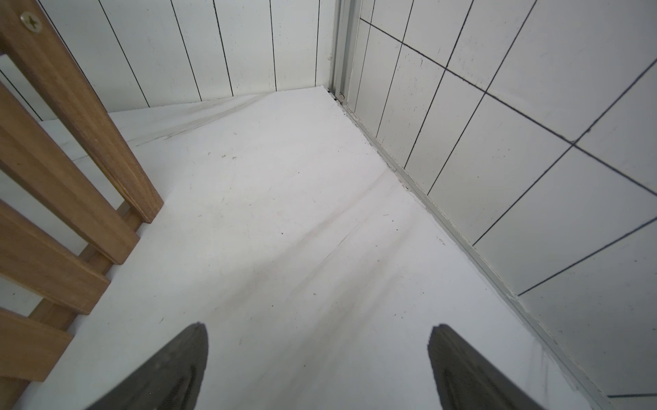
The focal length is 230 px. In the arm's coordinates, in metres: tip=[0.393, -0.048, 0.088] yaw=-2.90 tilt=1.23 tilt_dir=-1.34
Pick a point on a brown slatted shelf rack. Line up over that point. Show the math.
Brown slatted shelf rack: at (71, 117)
Going straight down, the gripper lands at: (315, 373)
Error right in the image: about -0.151 m
Error up in the image: about 0.098 m
Image right, in the arm's axes = (cos(yaw), sin(yaw)) = (cos(-2.90), sin(-2.90)) = (-0.971, -0.239)
Image up, in the arm's axes = (-sin(yaw), cos(yaw)) = (0.239, -0.971)
Move = error right * image right + error up * image up = -0.151 * (-0.971, -0.239) + 0.098 * (0.239, -0.971) = (0.170, -0.059) m
Target = tip + move = (0.393, -0.048) + (0.170, -0.059) = (0.563, -0.107) m
Distance to move = sqrt(0.170^2 + (-0.059)^2) = 0.180 m
Lined up already (within 0.02 m)? 0.180 >= 0.02, so no
